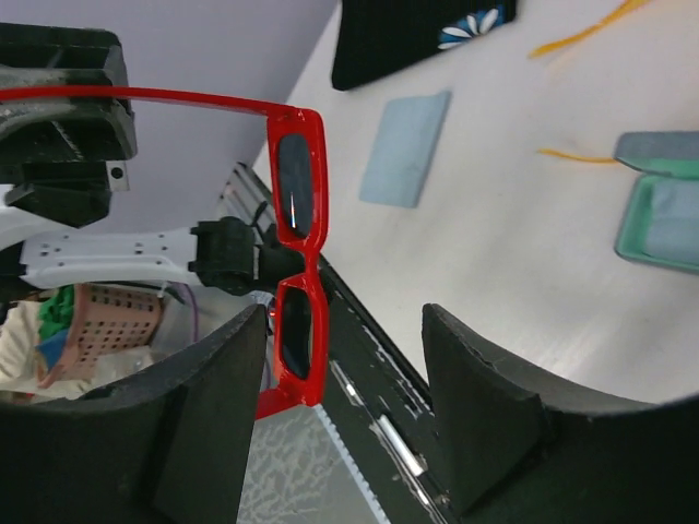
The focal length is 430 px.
In real life, the light blue cloth at column 397, row 171 is about 0.137 m long.
Measured from the camera, the closer of the light blue cloth at column 397, row 171 and the green case at column 661, row 155 is the green case.
